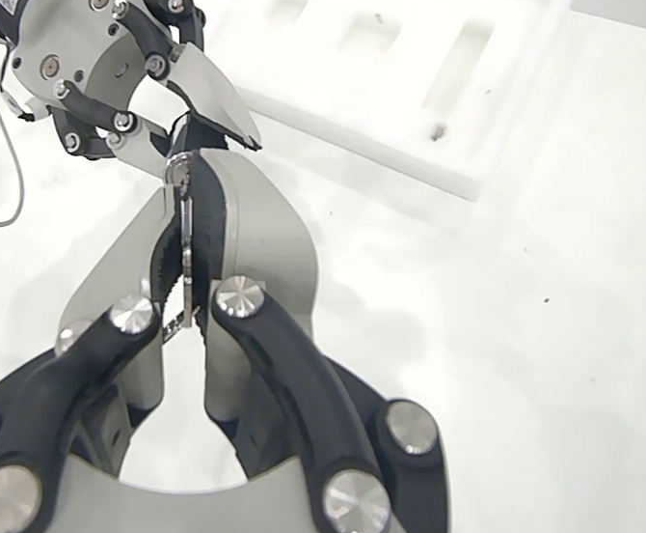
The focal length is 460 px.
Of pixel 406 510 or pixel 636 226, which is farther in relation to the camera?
pixel 636 226

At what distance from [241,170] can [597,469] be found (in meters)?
0.373

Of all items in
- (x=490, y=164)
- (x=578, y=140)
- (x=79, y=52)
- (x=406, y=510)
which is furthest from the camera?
(x=578, y=140)

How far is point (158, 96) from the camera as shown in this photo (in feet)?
1.516

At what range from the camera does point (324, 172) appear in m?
0.435

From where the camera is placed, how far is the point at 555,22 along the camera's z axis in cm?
39.9

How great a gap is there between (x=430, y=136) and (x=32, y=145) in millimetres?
437

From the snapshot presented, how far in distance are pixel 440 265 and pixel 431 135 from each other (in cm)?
10.6

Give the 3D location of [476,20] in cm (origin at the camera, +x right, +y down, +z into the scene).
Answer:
(13.5, -21.4, 41.4)

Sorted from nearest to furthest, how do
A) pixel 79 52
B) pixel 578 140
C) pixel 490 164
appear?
pixel 79 52 → pixel 490 164 → pixel 578 140

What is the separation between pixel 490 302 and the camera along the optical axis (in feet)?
1.332

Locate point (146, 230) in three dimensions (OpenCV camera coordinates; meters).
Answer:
(-0.042, -0.008, 0.102)

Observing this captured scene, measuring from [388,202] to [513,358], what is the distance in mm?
151

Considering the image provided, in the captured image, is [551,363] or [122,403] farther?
[551,363]

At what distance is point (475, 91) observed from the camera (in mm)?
400

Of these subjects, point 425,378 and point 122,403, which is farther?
point 425,378

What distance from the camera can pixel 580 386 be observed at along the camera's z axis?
0.391 m

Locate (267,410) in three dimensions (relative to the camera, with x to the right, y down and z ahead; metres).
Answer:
(-0.010, 0.025, 0.085)

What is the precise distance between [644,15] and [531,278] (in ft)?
3.371

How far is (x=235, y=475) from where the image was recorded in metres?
0.395

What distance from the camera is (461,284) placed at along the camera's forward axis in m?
0.410

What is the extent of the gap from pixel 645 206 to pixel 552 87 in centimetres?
12.0

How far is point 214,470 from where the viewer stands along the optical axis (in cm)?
39.7
